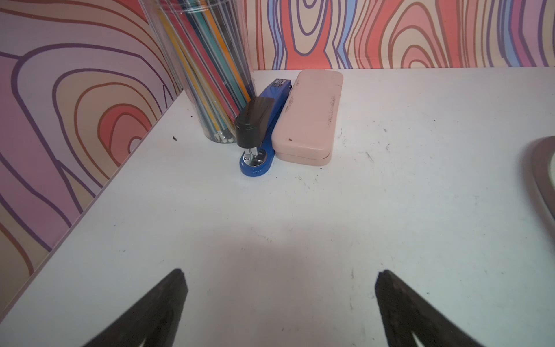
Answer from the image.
end effector tip to the rigid pink case located at (309, 120) distance	172 mm.
